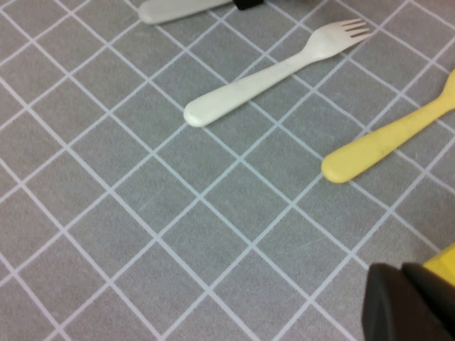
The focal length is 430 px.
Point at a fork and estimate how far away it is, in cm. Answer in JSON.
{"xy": [332, 38], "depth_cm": 32.2}
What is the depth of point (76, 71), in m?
0.332
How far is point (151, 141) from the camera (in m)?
0.307
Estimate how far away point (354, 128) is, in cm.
30.4
